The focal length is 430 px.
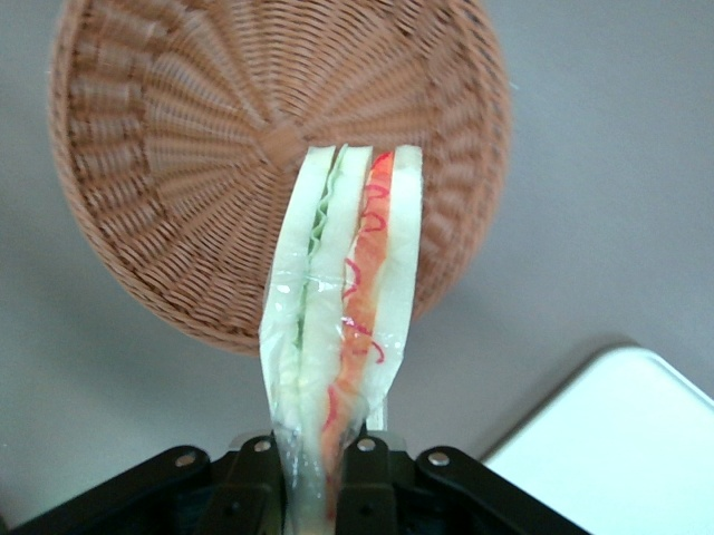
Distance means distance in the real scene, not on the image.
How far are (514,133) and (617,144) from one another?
0.071 m

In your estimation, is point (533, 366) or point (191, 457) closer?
point (191, 457)

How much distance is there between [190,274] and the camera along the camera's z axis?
327 millimetres

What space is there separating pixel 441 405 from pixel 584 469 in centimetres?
13.7

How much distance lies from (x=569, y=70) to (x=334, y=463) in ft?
0.967

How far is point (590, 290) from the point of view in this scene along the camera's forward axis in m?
0.329

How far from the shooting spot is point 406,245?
0.501 feet

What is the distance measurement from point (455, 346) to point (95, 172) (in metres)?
0.296

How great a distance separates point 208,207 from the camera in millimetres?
326

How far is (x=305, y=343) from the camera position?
134 millimetres

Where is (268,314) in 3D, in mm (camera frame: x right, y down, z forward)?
(-30, 14, 141)

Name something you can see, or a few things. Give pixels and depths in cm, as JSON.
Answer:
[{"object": "tray", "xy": [625, 447], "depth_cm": 36.2}, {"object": "basket", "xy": [202, 167], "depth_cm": 31.9}]

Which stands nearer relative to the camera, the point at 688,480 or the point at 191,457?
the point at 191,457

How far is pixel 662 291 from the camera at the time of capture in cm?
32.4

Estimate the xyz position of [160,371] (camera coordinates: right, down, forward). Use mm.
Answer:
(-179, 88, 385)

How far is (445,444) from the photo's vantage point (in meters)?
0.378

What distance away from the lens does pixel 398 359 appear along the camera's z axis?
0.439ft
